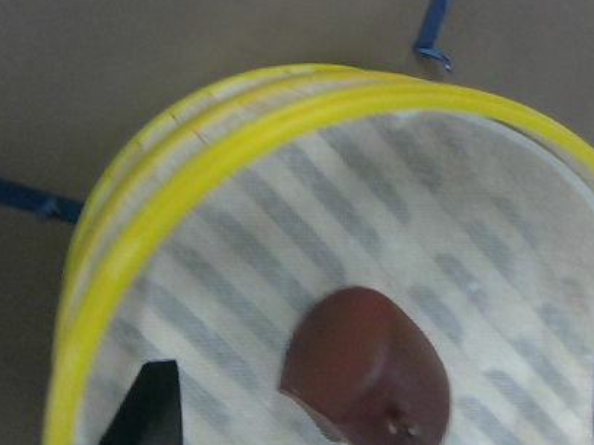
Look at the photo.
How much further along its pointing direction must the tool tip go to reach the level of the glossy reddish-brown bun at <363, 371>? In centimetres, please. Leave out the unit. 5.4
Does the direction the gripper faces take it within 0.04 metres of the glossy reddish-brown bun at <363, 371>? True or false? True
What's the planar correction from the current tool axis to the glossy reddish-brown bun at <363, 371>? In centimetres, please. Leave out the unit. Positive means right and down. (-0.2, 2.5)
